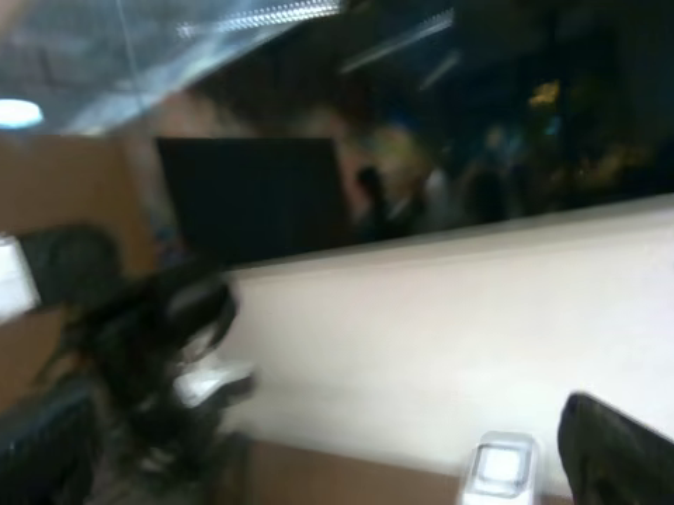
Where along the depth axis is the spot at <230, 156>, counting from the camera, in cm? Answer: Somewhere near 100.9 cm.
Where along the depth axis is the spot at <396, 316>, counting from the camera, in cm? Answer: Somewhere near 78.0 cm.
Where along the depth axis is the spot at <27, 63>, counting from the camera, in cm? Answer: Somewhere near 85.2 cm.
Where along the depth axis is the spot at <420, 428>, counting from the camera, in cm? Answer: Somewhere near 79.1 cm.
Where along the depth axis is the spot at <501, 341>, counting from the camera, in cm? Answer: Somewhere near 68.4 cm.
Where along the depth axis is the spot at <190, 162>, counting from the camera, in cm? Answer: Somewhere near 105.6 cm.
